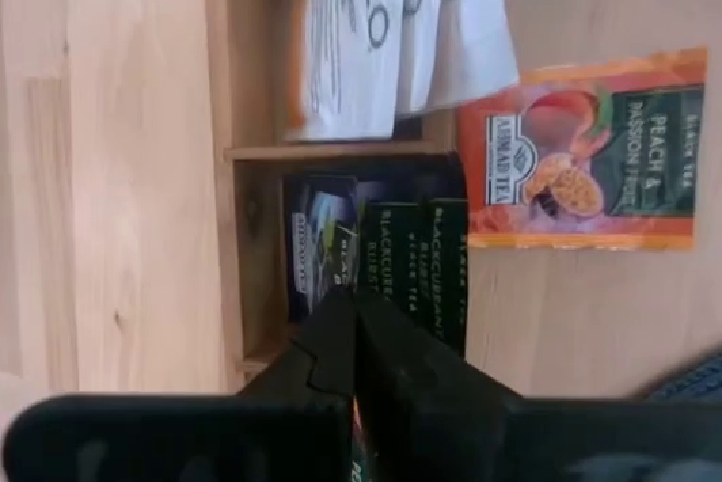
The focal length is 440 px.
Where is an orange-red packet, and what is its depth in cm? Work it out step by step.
Location: (580, 141)
Edges: (582, 67), (582, 246)
Apparent span = 246 - 67 = 179 px
Actual span ≈ 6.4 cm
Distance from the camera = focal length * actual span / apparent span = 440 * 6.4 / 179 = 15.7 cm
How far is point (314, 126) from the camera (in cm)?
14.6
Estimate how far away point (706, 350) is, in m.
0.152
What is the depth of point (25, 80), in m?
0.242
